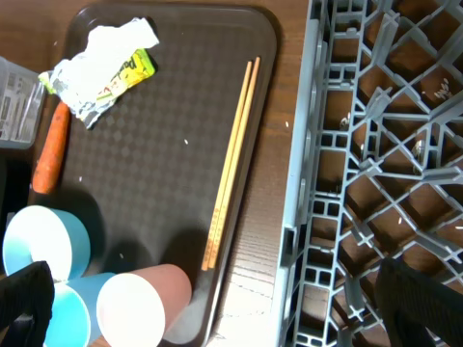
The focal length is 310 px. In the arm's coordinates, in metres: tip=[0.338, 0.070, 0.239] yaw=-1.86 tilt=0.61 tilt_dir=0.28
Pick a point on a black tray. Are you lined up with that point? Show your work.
Black tray: pixel (141, 178)
Going straight down, the gripper lands at: (287, 232)
Gap right in the image ≈ -0.195 m
Gap up in the image ≈ 0.047 m
Image right, in the arm's axes = (cos(yaw), sin(yaw)) = (cos(-1.86), sin(-1.86)) = (-0.285, -0.958)
Image up, in the arm's axes = (-sin(yaw), cos(yaw)) = (0.958, -0.285)
Move = gap right × image right + gap up × image up = -0.195 × (-0.285, -0.958) + 0.047 × (0.958, -0.285) = (0.101, 0.173) m
Target = tip + move = (0.338, 0.070) + (0.101, 0.173) = (0.439, 0.243) m
Distance to move = √(0.101² + 0.173²) = 0.200 m
Lined up (within 0.02 m)? 0.200 ≥ 0.02, so no
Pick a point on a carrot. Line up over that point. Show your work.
Carrot: pixel (51, 157)
Going straight down, the gripper lands at: (287, 232)
Gap right in the image ≈ -0.324 m
Gap up in the image ≈ 0.077 m
Image right, in the arm's axes = (cos(yaw), sin(yaw)) = (cos(-1.86), sin(-1.86)) = (-0.285, -0.958)
Image up, in the arm's axes = (-sin(yaw), cos(yaw)) = (0.958, -0.285)
Move = gap right × image right + gap up × image up = -0.324 × (-0.285, -0.958) + 0.077 × (0.958, -0.285) = (0.166, 0.288) m
Target = tip + move = (0.338, 0.070) + (0.166, 0.288) = (0.504, 0.358) m
Distance to move = √(0.166² + 0.288²) = 0.332 m
Lined up to begin with (within 0.02 m)? 0.332 ≥ 0.02, so no
